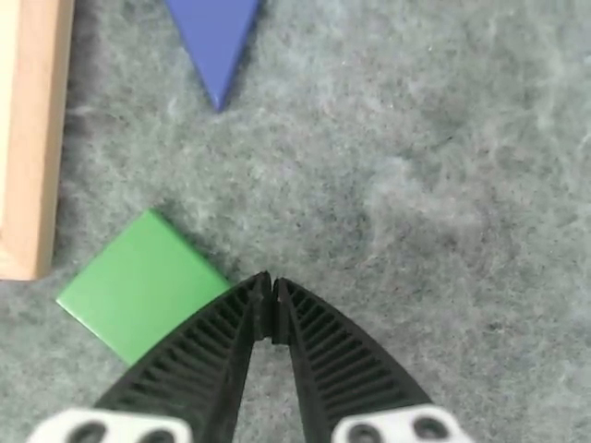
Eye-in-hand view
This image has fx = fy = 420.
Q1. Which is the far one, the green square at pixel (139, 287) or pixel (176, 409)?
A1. green square at pixel (139, 287)

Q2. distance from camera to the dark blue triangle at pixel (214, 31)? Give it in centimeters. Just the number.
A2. 11.6

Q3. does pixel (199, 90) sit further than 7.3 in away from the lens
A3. No

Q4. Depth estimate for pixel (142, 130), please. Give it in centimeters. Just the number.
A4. 12.3

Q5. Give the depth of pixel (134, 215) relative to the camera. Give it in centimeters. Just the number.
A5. 12.4

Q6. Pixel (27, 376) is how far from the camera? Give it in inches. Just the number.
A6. 4.9

